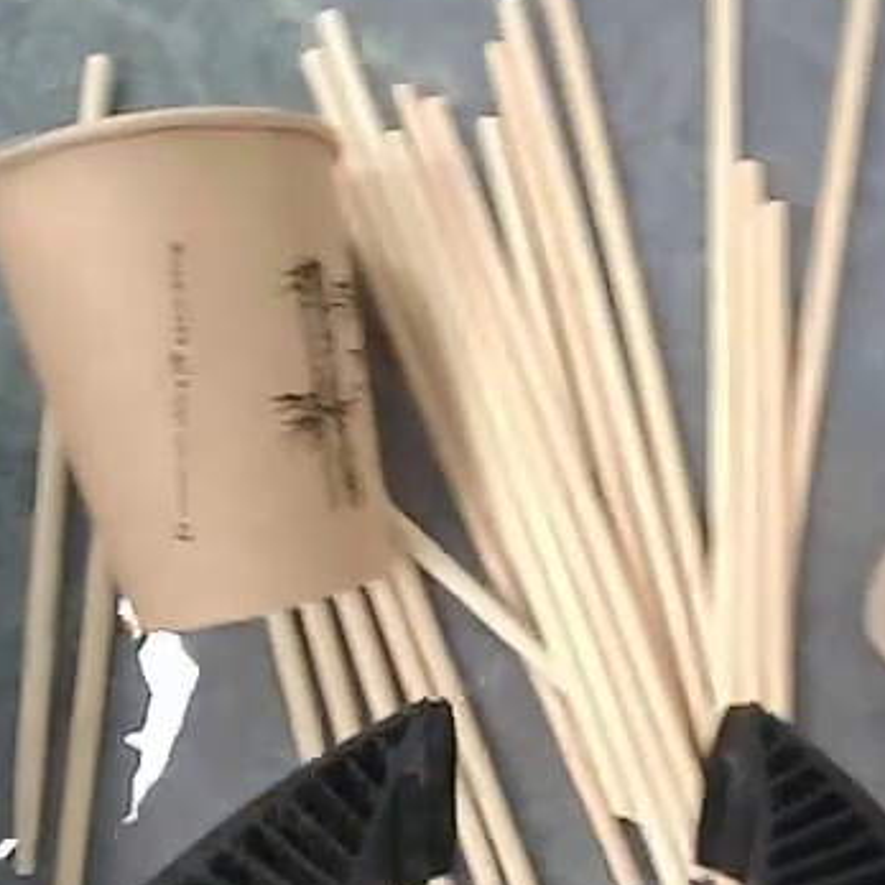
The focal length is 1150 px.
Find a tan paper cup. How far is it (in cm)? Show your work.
Pixel: (172, 258)
Edge pixels: (137, 115), (277, 606)
Size in pixels = sqrt((277 - 137)^2 + (606 - 115)^2) = 511 px
Actual size: about 8.7 cm
Distance from the camera = focal length * actual size / size in pixels = 1150 * 8.7 / 511 = 19.6 cm
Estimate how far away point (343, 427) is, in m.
0.217
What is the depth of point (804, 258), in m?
0.270
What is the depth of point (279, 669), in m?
0.273
